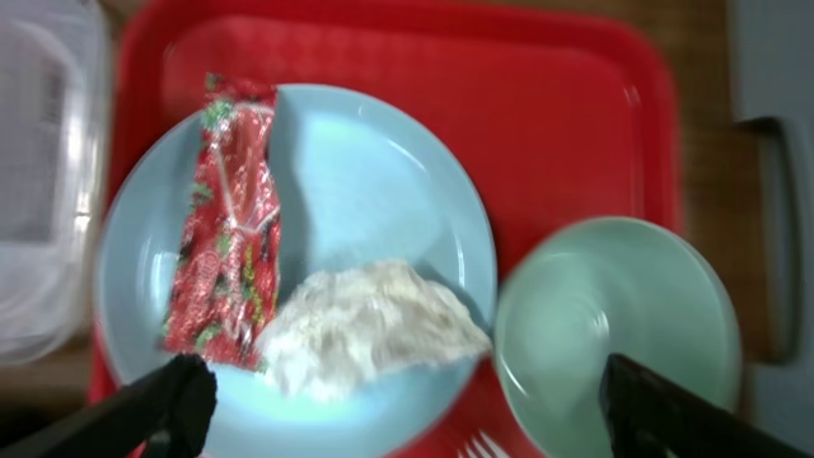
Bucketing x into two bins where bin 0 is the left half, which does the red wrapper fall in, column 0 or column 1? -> column 0
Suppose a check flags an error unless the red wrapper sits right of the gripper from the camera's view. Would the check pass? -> no
